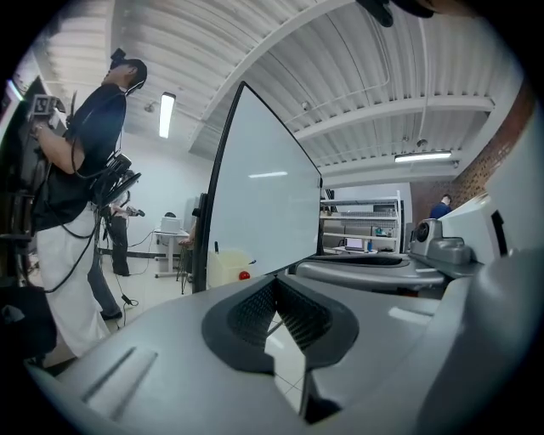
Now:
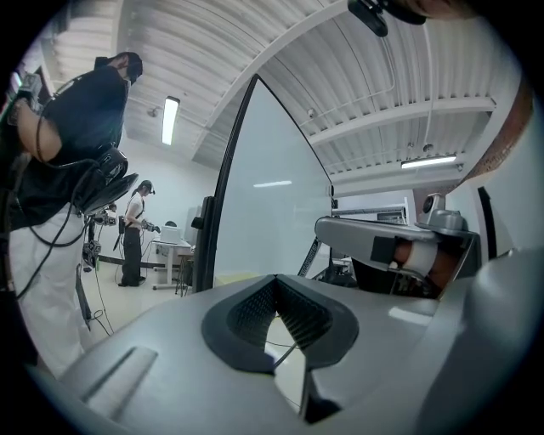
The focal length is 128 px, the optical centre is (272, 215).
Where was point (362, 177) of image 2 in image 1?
[357, 169]
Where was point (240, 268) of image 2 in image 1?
[228, 246]
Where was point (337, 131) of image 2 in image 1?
[332, 123]
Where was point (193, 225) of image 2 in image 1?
[193, 214]
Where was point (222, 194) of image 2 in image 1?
[213, 192]
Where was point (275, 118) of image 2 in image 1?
[260, 121]
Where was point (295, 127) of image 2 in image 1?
[281, 127]
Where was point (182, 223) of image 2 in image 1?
[181, 214]
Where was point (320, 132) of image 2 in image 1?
[314, 125]
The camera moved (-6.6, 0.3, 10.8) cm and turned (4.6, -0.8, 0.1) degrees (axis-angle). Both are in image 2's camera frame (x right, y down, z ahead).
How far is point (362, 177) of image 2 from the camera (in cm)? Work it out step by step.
In image 1: (357, 169)
Lens distortion: too large to triangulate
Depth by eye ≈ 281.5 cm
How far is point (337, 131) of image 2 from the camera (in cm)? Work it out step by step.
In image 1: (332, 123)
Lens distortion: too large to triangulate
Depth by eye ≈ 175.0 cm
